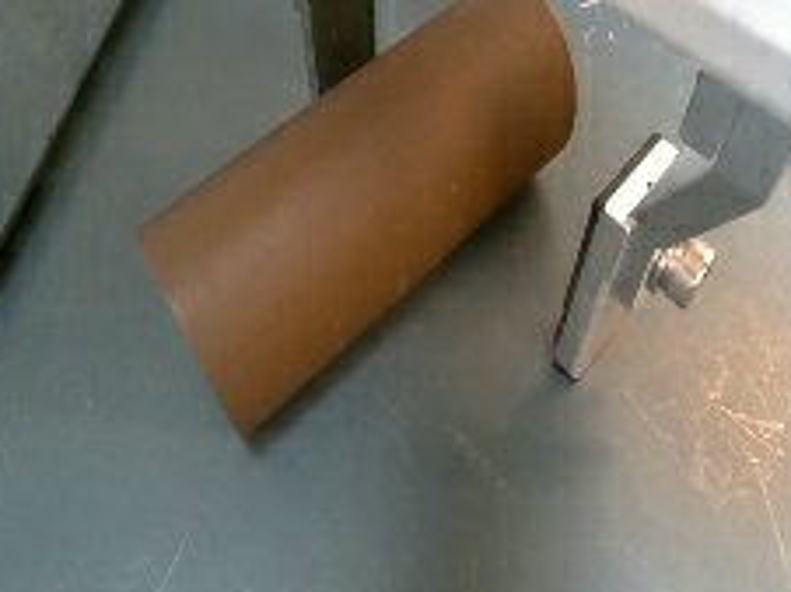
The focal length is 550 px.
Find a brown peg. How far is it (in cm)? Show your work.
Position in the image: (369, 201)
Opposite edges: (188, 335), (568, 49)
Apparent size = sqrt((568 - 188)^2 + (335 - 49)^2) = 476 px
Real size ≈ 9.9 cm
Distance = focal length * real size / apparent size = 550 * 9.9 / 476 = 11.4 cm
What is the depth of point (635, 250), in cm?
10.9
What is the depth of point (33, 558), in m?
0.119
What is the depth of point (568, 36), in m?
0.189
